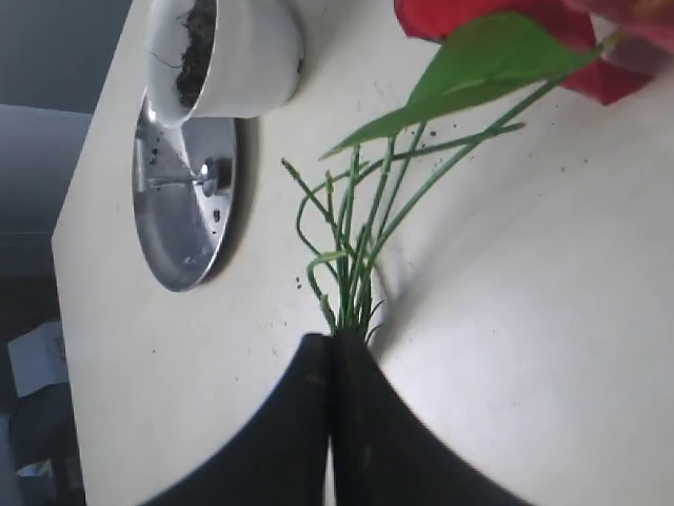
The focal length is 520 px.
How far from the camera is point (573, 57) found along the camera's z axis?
0.130 meters

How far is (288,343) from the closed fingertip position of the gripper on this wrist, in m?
0.304

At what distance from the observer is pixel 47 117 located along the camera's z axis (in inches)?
51.58

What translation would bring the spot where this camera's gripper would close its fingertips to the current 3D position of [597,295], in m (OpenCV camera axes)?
(0.114, -0.004, 0.108)

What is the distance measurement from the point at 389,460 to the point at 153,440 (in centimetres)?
66.7

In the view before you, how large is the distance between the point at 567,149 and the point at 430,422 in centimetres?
16.8

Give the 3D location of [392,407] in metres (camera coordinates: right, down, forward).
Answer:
(0.009, 0.028, 0.085)

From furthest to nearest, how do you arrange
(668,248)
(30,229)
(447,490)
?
1. (30,229)
2. (668,248)
3. (447,490)

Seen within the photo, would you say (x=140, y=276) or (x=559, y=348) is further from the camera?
(x=140, y=276)

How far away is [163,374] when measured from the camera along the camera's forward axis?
62.3 cm

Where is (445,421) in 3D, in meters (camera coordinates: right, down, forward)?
(0.062, 0.106, 0.292)

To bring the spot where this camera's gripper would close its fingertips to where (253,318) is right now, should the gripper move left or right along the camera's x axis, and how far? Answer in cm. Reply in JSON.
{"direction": "left", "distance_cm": 7.2}

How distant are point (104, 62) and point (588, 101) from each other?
3.943 ft

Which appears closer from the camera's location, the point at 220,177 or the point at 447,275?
the point at 447,275

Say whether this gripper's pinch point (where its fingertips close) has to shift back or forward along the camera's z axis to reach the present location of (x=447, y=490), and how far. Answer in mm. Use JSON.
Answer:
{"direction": "back", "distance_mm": 58}

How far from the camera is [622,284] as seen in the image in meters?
0.220

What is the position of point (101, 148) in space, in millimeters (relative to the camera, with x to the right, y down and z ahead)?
(-367, -131, 820)

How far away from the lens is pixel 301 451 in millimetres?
71

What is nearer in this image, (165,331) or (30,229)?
(165,331)

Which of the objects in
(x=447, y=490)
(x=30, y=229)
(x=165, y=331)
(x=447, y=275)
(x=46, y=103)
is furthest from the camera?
(x=30, y=229)

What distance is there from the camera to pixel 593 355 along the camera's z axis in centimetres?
22.9

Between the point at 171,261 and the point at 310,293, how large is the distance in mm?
250

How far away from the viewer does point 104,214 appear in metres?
0.805

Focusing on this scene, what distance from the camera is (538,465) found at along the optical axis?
249mm

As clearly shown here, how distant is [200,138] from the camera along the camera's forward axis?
53.1 centimetres

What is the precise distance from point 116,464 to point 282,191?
58.2 cm

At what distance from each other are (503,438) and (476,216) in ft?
0.371
